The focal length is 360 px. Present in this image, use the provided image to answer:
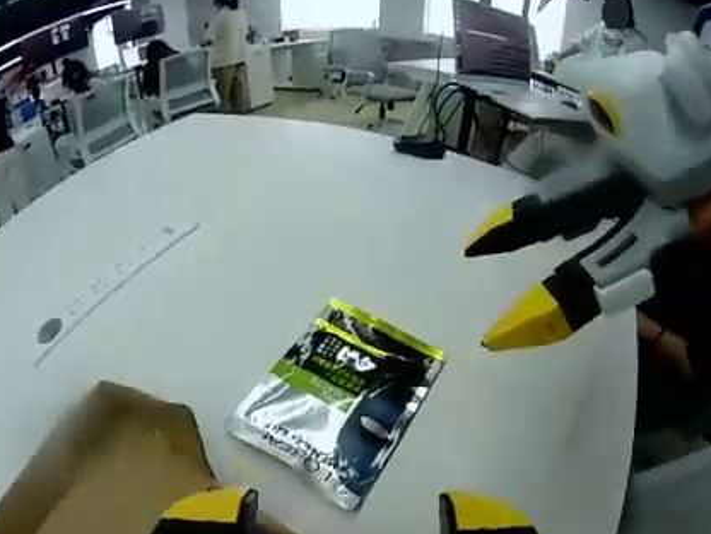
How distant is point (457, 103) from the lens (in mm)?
902

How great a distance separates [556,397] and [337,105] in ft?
12.447

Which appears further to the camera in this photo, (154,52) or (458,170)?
(154,52)

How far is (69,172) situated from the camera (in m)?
1.971

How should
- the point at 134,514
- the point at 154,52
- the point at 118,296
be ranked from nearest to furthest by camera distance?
the point at 134,514, the point at 118,296, the point at 154,52

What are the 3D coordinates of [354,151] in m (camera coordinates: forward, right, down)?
(0.666, -0.001, -0.222)

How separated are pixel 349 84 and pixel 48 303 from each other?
8.965ft

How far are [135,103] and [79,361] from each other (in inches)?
107.01

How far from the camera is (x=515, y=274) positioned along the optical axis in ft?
1.308

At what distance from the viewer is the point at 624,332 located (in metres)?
0.333

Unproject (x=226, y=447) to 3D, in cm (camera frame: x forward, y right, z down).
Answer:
(23.2, -9.7, 13.2)

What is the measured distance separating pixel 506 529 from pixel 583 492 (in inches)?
8.44

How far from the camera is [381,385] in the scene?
10.96 inches

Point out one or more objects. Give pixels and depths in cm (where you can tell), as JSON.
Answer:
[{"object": "box", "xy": [67, 524]}, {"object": "packet", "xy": [342, 399], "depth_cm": 26.6}]

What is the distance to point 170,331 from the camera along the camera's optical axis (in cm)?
32.0

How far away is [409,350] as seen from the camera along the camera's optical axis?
306 millimetres

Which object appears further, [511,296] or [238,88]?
[238,88]

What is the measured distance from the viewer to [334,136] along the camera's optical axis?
0.742 m
